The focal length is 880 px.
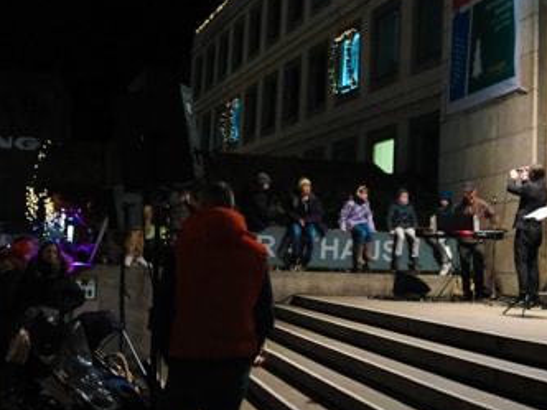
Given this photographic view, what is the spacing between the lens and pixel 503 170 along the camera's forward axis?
56.0 feet

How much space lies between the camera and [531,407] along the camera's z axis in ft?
20.0

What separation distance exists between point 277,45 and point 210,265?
31.2 metres

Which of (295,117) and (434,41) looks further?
(295,117)

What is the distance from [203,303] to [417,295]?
11.1 metres

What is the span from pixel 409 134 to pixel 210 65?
25379mm

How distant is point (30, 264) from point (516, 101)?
9.97 m

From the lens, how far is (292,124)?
33630 millimetres

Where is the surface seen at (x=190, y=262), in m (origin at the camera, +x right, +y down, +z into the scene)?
(-0.46, 0.32, 5.08)

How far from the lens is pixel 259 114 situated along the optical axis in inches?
1485

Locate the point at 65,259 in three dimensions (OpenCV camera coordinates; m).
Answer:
(-2.40, 0.61, 10.76)

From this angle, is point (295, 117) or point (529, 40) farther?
point (295, 117)

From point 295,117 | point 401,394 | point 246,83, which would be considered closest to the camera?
point 401,394

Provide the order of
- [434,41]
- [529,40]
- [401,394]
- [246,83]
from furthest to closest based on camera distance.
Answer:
[246,83] > [434,41] > [529,40] > [401,394]

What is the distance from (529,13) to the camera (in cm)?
1594

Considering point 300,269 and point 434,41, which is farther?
point 434,41

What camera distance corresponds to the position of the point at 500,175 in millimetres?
17186

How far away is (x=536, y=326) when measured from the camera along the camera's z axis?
894 cm

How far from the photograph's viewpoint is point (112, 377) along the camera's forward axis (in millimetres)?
9403

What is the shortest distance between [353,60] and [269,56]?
9021mm

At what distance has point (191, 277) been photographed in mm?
5071

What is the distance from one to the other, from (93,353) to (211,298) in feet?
15.9

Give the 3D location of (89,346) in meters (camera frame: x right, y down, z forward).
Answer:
(-1.85, 1.43, 9.45)
